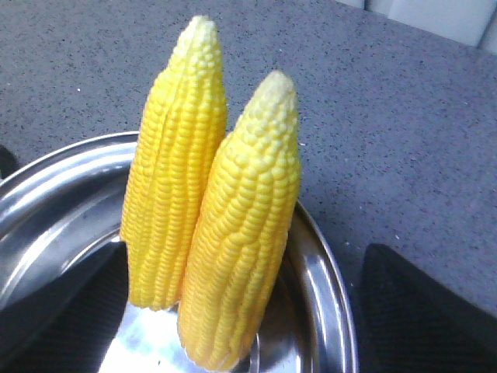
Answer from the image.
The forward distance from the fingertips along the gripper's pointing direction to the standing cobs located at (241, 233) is 5.2 centimeters.
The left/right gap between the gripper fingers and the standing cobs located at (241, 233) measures 0.3 centimeters to the left.
